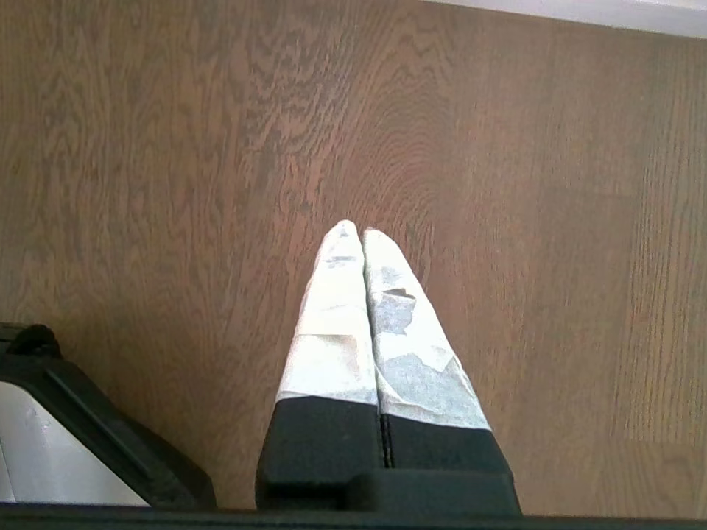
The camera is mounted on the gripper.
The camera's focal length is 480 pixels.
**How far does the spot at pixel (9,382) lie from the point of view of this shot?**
Depth: 0.331 m.

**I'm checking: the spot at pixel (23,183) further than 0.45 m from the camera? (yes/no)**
Yes

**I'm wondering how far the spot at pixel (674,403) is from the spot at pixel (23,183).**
Around 0.915 m, point to point.

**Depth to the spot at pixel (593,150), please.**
Roughly 0.650 m.

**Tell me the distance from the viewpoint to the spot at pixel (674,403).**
That's 0.683 m.

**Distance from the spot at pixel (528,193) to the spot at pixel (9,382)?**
Roughly 0.603 m in a straight line.

